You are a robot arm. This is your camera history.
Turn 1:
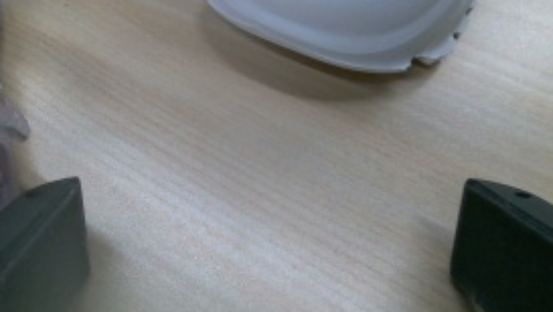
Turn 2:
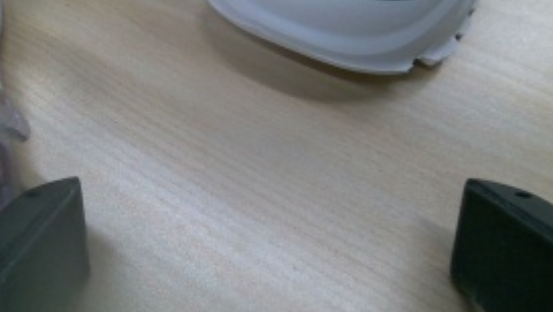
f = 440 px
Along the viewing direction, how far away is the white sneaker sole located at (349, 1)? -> As far as I can tell, the white sneaker sole located at (349, 1) is 107 mm from the camera.
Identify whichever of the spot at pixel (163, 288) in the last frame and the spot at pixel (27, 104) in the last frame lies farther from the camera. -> Seen from the camera, of the spot at pixel (163, 288) in the last frame and the spot at pixel (27, 104) in the last frame the further one is the spot at pixel (27, 104) in the last frame.
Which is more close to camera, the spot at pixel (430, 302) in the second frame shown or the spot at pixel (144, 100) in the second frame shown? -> In the depth comparison of the spot at pixel (430, 302) in the second frame shown and the spot at pixel (144, 100) in the second frame shown, the closer one is the spot at pixel (430, 302) in the second frame shown.
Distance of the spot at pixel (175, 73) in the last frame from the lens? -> The spot at pixel (175, 73) in the last frame sits 126 mm from the camera.
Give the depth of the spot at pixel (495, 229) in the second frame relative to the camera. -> Measured from the camera, the spot at pixel (495, 229) in the second frame is 79 mm away.
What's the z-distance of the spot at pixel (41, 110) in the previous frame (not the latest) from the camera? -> The spot at pixel (41, 110) in the previous frame (not the latest) lies at roughly 117 mm from the camera.
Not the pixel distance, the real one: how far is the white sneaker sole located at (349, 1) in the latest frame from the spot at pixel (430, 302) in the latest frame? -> The white sneaker sole located at (349, 1) in the latest frame and the spot at pixel (430, 302) in the latest frame sit about 71 mm from each other.
